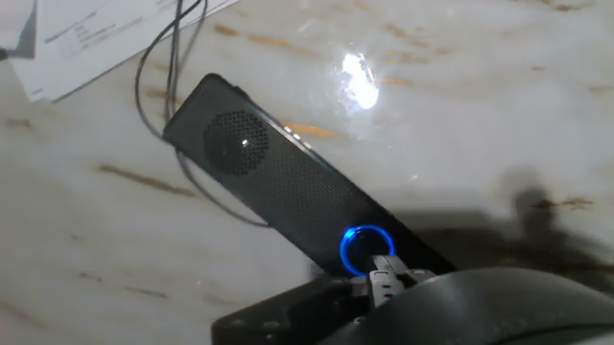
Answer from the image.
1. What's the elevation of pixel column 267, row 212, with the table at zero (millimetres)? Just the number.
65
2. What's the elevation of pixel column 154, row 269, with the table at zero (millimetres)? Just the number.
0
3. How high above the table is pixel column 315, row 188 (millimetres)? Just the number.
64
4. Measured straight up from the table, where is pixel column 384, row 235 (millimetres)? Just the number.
63
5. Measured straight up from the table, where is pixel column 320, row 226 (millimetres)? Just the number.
63
